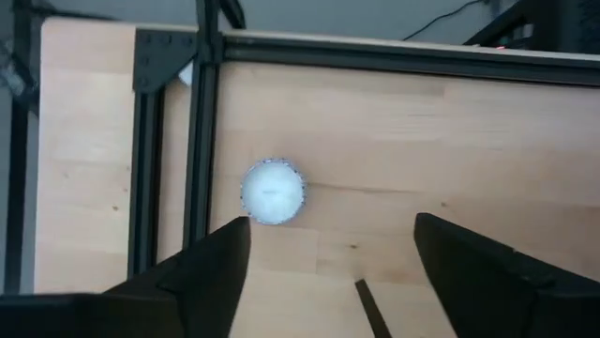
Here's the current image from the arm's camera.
How wide do my fingers need to spread to hold the tealight disc at pixel (273, 192)? Reply in plain English. -> The tealight disc at pixel (273, 192) measures 5.7 centimetres across.
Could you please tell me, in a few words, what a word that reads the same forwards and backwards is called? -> A palindrome
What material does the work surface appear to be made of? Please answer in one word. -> Wood
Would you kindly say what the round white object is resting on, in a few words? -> On the wooden tabletop
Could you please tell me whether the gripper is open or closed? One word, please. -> Open
